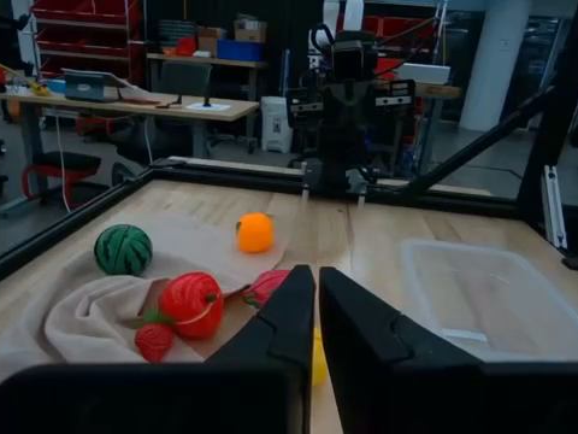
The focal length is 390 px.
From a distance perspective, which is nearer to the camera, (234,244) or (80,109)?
(234,244)

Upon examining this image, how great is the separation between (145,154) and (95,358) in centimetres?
248.6

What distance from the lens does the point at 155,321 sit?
0.348 m

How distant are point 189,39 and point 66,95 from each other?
2.927m

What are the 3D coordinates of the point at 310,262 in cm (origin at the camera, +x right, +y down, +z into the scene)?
(2.8, 6.0, 52.1)

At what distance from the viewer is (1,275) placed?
425 millimetres

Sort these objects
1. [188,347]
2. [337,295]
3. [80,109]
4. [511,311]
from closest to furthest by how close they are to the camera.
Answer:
[337,295]
[188,347]
[511,311]
[80,109]

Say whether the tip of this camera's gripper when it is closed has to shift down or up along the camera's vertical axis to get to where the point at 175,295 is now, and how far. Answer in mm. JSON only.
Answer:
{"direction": "down", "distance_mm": 52}

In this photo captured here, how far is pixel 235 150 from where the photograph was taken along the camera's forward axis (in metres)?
4.703

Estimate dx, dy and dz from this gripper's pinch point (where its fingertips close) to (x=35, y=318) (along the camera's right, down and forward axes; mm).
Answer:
(-233, 70, 228)

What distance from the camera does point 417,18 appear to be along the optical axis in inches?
188.53

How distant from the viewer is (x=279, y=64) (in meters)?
5.089

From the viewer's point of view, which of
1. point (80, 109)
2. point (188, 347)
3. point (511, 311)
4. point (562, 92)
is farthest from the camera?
point (80, 109)

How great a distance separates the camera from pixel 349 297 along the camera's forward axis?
0.274 ft

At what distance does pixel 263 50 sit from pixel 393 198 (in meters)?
4.600

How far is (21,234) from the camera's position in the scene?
7.435ft

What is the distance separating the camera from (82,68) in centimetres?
457.4

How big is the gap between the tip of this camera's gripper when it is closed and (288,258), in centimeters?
41.9

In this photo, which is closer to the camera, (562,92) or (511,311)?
(511,311)

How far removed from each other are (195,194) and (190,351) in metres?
0.433

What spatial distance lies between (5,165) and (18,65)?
90.3cm

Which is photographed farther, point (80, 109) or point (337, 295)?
point (80, 109)

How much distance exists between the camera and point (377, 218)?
2.272 feet

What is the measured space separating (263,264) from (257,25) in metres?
4.962

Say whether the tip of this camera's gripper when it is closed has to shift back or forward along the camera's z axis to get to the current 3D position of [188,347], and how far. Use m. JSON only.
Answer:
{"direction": "forward", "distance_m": 0.235}

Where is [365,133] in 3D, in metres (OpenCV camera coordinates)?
(0.140, -0.154, 0.723)

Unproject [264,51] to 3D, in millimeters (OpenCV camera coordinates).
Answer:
(-319, -2113, 4973)
